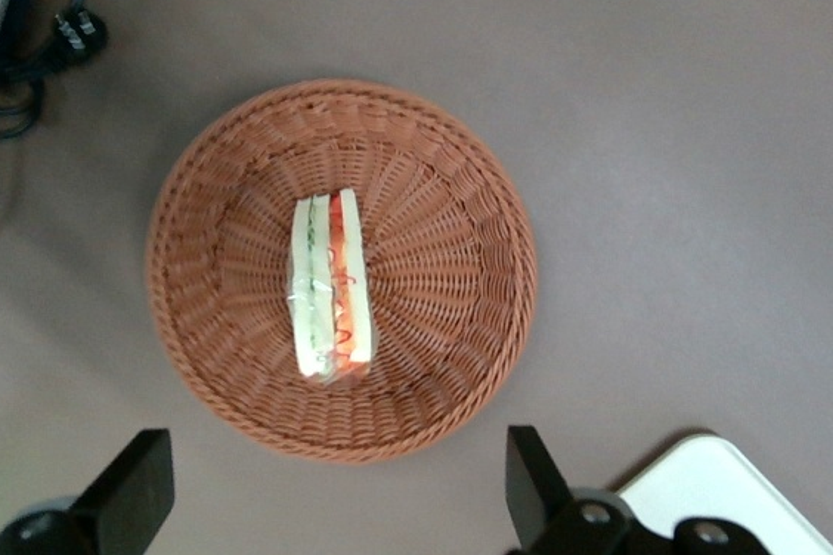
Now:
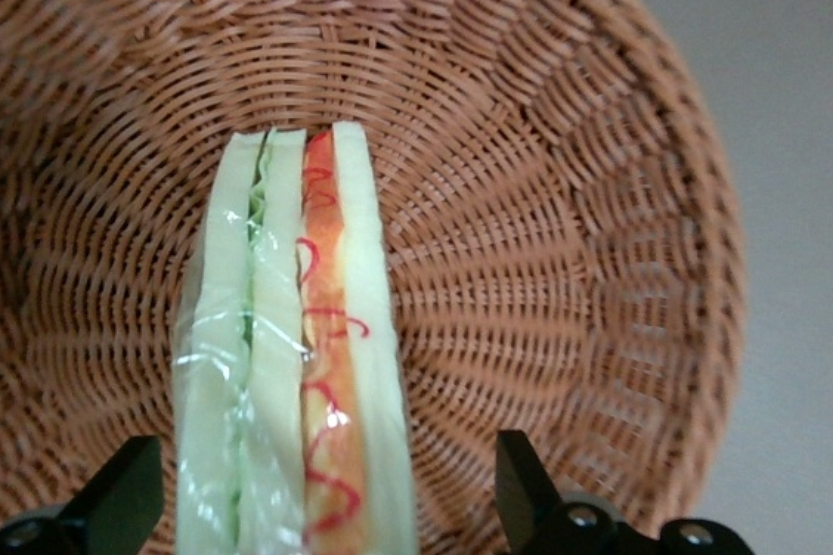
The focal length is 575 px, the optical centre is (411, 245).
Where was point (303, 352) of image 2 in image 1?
[332, 291]
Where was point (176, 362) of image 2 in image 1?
[288, 298]
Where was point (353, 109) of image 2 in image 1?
[350, 180]
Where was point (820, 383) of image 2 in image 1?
[618, 284]
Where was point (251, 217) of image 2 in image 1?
[309, 240]
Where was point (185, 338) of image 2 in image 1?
[291, 290]
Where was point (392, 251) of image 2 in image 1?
[376, 244]
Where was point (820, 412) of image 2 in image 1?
[621, 300]
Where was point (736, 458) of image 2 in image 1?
[576, 328]
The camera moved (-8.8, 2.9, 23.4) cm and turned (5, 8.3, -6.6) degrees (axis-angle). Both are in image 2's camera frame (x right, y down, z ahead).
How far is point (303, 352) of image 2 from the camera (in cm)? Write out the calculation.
In image 1: (332, 291)
Lens distortion: small
Without the rotation = (332, 291) rotated by (-5, -8.3, 6.6) degrees = (236, 329)
Parallax in x = 236 - 303 = -67 px
Pixels from centre = 236 - 411 = -175 px
Depth = (focal length × move right - pixels from centre × move ahead) / parallax = (575 × (-8.8) - (-175) × 23.4) / (-67) = (-5060 - (-4095)) / (-67) = -965 / (-67) = 14.4 cm
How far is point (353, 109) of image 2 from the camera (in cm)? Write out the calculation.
In image 1: (350, 180)
Lens distortion: small
Without the rotation = (350, 180) rotated by (-5, -8.3, 6.6) degrees = (270, 218)
Parallax in y = 218 - 109 = 109 px
Pixels from centre = 218 - 245 = -27 px
Depth = (focal length × move down - pixels from centre × move ahead) / parallax = (575 × 2.9 - (-27) × 23.4) / 109 = (1667.5 - (-631.8)) / 109 = 2299.3 / 109 = 21.1 cm
